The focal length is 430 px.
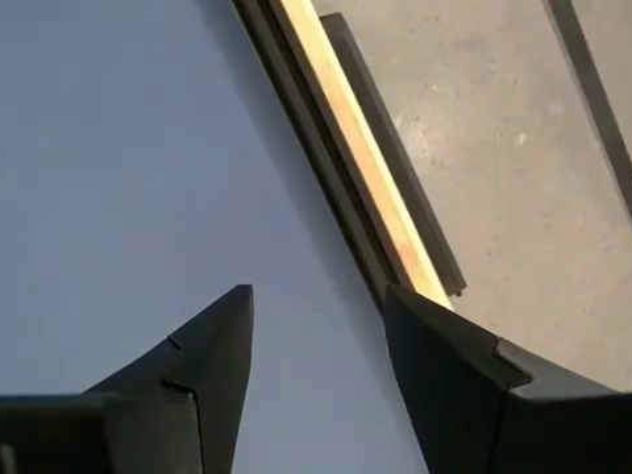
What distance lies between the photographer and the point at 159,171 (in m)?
0.232

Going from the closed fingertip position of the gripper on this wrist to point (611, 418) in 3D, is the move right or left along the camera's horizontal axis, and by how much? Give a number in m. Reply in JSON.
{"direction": "right", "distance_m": 0.027}

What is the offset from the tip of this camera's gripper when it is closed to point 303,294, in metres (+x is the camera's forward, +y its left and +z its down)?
(0.142, 0.011, 0.015)

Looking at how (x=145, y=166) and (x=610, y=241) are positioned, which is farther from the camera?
(x=610, y=241)

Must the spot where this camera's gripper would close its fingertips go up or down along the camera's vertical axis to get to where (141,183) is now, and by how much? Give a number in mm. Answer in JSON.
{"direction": "up", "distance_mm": 48}

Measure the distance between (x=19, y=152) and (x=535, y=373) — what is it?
249 mm

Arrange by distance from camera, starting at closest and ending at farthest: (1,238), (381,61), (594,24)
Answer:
(1,238)
(381,61)
(594,24)

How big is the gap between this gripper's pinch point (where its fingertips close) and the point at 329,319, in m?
0.149

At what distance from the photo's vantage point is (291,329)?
0.250 meters

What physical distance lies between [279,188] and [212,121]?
53mm

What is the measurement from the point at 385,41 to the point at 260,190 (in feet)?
3.459

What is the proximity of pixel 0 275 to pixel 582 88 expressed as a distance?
152.3 centimetres

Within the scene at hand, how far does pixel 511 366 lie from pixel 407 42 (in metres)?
1.246

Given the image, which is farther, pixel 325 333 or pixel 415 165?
pixel 415 165

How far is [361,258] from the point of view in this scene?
254mm

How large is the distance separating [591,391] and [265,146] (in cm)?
20.9

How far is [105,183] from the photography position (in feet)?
0.738

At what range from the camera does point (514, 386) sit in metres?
0.062

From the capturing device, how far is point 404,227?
259 millimetres

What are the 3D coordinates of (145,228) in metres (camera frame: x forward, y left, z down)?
(0.230, 0.094, -0.005)

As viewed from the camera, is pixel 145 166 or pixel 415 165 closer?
pixel 145 166

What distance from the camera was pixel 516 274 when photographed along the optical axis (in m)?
1.251

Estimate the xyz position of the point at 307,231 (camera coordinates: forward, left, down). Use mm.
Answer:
(252, 5, -4)

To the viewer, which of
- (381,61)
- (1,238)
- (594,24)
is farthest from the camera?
(594,24)

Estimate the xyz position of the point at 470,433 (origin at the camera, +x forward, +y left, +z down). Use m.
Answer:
(0.071, -0.025, 0.032)

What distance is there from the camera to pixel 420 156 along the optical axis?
1176 millimetres

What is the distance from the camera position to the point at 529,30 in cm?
126.5
